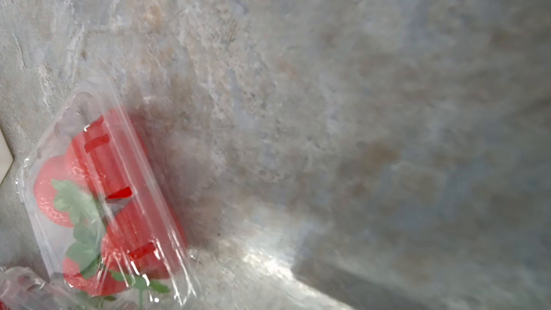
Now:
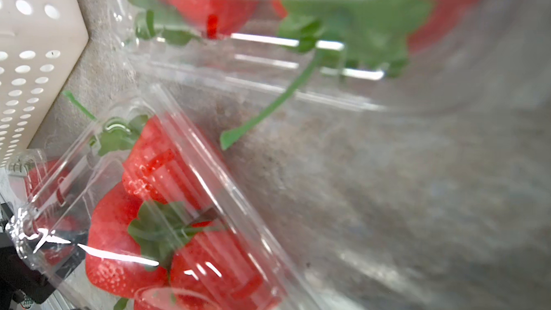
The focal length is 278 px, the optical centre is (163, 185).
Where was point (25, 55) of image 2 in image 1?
out of view
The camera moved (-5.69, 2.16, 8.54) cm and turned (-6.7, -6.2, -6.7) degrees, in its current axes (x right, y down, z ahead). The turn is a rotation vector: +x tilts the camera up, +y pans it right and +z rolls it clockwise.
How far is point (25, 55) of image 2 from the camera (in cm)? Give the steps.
In image 1: out of view, so can't triangulate
Depth ≈ 16.4 cm
